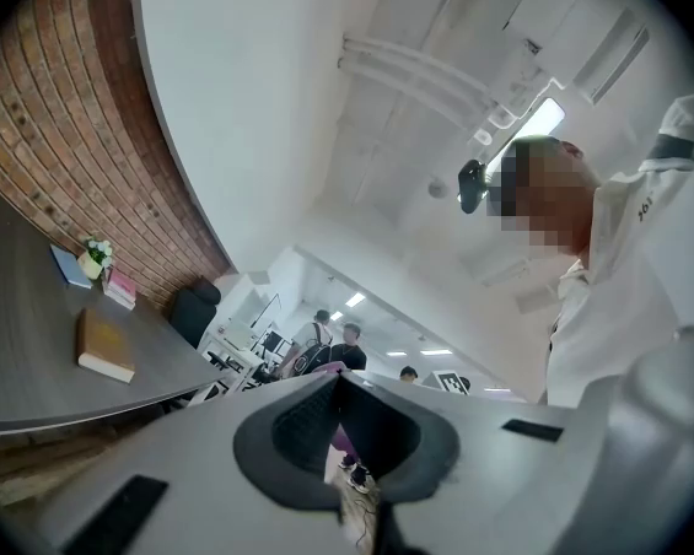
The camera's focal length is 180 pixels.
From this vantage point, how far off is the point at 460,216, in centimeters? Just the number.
206.4
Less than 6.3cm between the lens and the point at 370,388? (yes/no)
No
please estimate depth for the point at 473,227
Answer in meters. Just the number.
2.087
